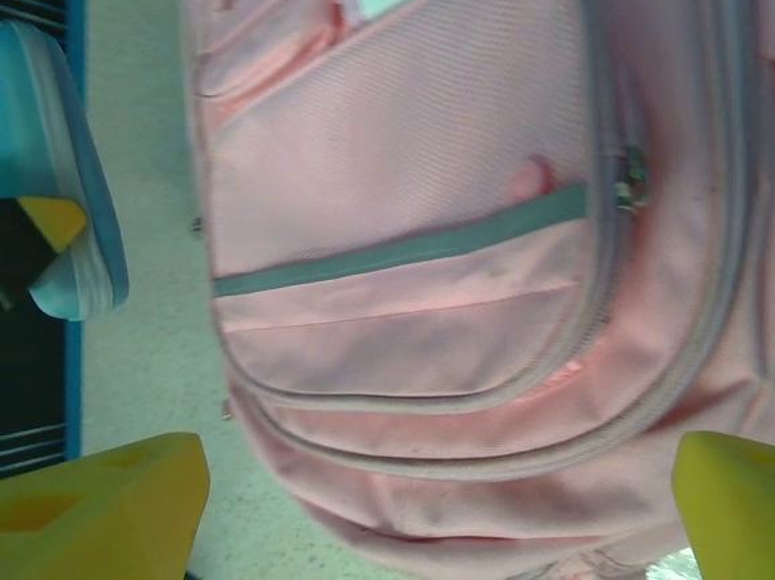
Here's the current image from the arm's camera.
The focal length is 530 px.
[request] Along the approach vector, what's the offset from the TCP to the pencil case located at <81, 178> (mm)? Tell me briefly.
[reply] About 223 millimeters, forward only.
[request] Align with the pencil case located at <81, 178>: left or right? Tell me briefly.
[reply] Left for the pencil case located at <81, 178>.
